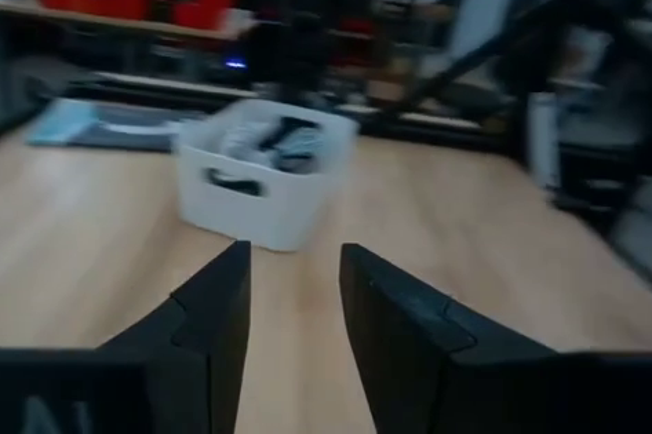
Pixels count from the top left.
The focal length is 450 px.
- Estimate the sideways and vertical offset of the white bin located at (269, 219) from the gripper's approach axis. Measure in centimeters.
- 0.5cm to the left; 10.2cm down.
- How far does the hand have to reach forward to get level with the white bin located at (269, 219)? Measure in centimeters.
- About 26.1cm.
